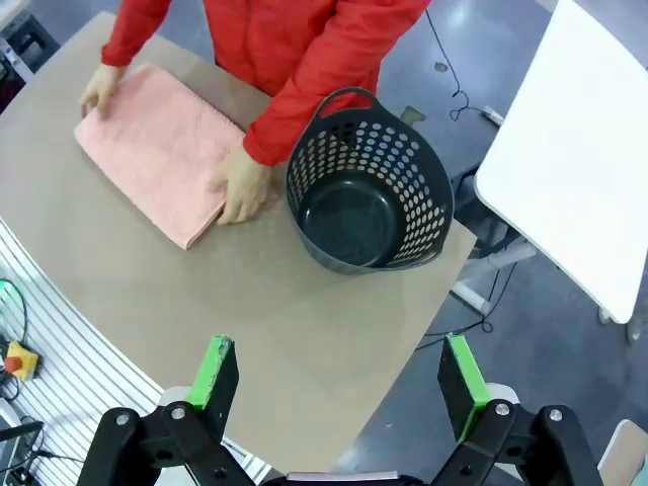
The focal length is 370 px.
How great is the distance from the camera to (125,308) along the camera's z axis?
0.619 meters

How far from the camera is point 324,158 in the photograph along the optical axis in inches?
24.27

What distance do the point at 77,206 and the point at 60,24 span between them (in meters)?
2.308

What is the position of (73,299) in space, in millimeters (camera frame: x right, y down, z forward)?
(-505, 98, 609)

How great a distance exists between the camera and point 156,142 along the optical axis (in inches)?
26.27

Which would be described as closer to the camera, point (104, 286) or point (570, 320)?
point (104, 286)

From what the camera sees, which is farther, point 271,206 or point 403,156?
point 271,206

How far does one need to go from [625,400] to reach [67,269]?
2.830m

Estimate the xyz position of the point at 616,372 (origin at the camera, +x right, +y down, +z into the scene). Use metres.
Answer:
(1.819, 0.759, 1.669)

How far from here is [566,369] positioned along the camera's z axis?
1.639 metres

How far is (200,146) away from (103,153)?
220mm

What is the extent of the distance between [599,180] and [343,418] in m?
0.916

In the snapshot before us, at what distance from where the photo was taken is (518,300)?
66.80 inches

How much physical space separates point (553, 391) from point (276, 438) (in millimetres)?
1720

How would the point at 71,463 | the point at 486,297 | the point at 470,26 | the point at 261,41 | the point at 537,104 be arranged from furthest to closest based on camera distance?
the point at 470,26 > the point at 486,297 > the point at 537,104 > the point at 71,463 > the point at 261,41

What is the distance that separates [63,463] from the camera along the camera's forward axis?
2.106 ft

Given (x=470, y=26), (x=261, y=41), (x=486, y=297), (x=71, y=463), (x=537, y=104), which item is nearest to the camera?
(x=261, y=41)

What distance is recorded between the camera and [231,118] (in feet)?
2.364

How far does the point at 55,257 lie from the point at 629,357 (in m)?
2.840

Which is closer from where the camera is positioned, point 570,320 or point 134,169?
point 134,169

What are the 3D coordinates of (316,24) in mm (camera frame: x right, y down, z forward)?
(-13, -363, 510)

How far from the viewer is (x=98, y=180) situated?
2.186ft

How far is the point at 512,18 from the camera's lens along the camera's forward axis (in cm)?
220.6
